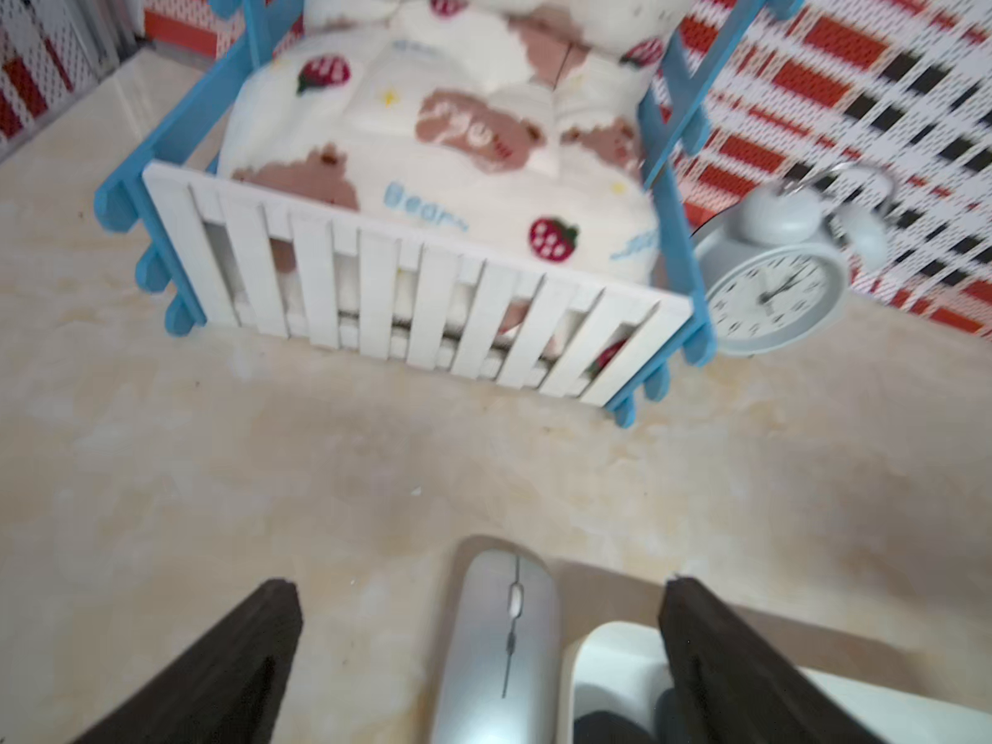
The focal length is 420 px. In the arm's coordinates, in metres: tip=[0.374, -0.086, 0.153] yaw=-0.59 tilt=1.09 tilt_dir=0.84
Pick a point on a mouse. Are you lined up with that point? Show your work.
Mouse: pixel (496, 699)
Spot straight below the gripper: (398, 640)
Offset right in the picture ≈ 0.045 m
Offset up in the picture ≈ -0.022 m
Picture right, in the arm's axes = (cos(yaw), sin(yaw)) = (cos(-0.59), sin(-0.59)) = (0.831, -0.556)
Picture up, in the arm's axes = (-sin(yaw), cos(yaw)) = (0.556, 0.831)
Move = offset right × picture right + offset up × picture up = 0.045 × (0.831, -0.556) + (-0.022) × (0.556, 0.831) = (0.025, -0.043) m
Goal = tip + move = (0.374, -0.086) + (0.025, -0.043) = (0.399, -0.129) m
Distance to move = √(0.025² + (-0.043)²) = 0.050 m
Lined up (within 0.02 m)? 0.050 ≥ 0.02, so no
